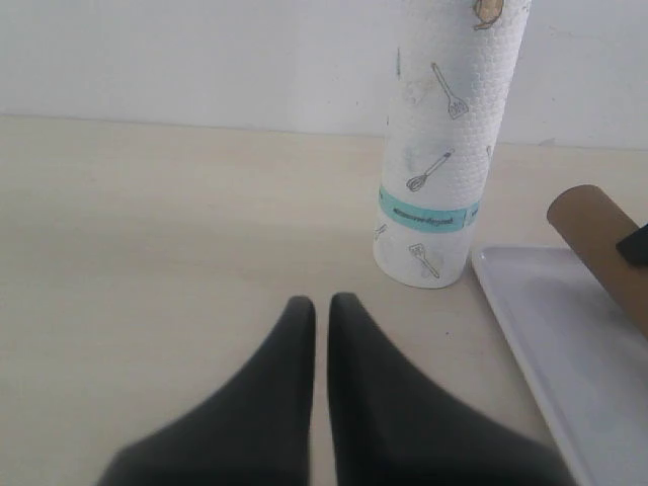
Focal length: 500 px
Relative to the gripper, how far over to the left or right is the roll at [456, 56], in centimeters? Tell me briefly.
About 8.2cm to the right.
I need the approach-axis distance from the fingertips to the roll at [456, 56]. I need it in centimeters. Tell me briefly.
23.0cm ahead.
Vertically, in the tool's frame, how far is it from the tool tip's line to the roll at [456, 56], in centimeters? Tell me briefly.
That's 5.8cm up, gripper frame.
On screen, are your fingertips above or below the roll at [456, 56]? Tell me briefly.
The fingertips appear below the roll at [456, 56] in the frame.
